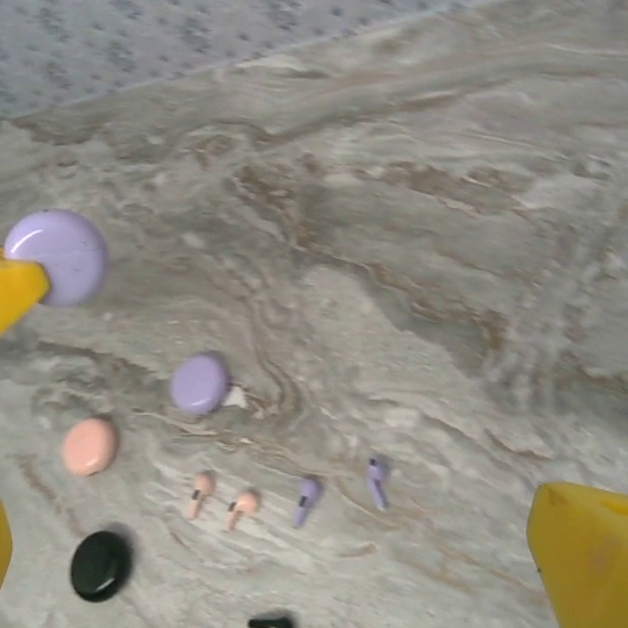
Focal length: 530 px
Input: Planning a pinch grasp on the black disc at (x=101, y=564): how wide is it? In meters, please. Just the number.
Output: 0.046
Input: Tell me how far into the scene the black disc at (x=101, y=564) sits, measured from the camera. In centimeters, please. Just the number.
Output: 39.1
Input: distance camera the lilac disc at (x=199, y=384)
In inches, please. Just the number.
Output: 16.8
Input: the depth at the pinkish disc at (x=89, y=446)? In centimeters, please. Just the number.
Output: 44.3
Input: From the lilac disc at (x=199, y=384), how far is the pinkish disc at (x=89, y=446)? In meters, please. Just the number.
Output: 0.111
